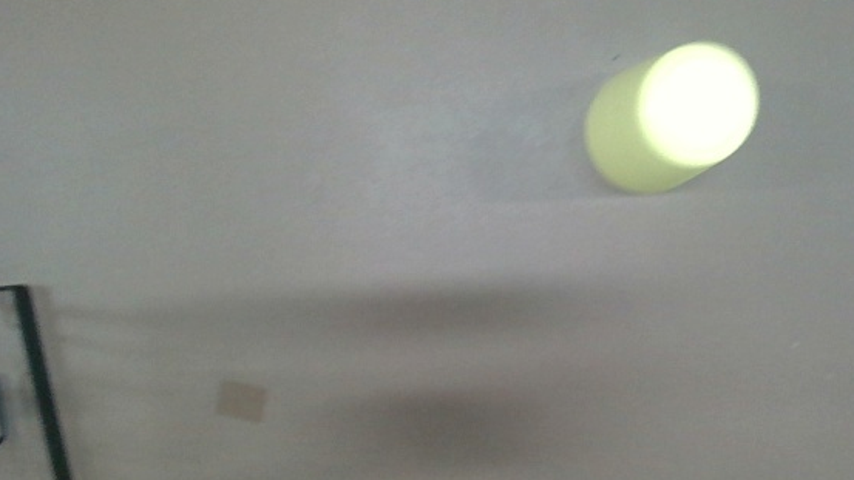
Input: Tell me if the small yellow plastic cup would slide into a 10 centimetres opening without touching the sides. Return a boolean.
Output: true
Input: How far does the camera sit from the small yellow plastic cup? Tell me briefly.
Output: The small yellow plastic cup appears at a camera distance of 27.8 centimetres.
